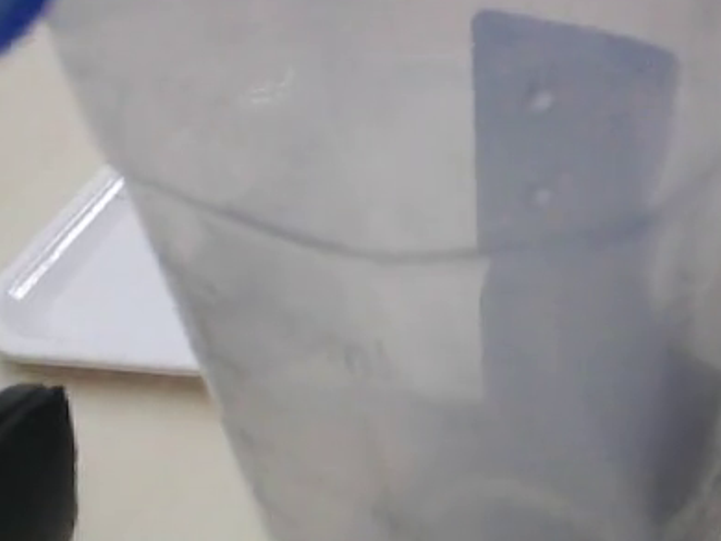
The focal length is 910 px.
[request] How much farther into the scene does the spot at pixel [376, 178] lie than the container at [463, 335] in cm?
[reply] 3.6
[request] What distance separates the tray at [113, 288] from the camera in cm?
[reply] 29.1
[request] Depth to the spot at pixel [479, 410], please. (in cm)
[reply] 21.9
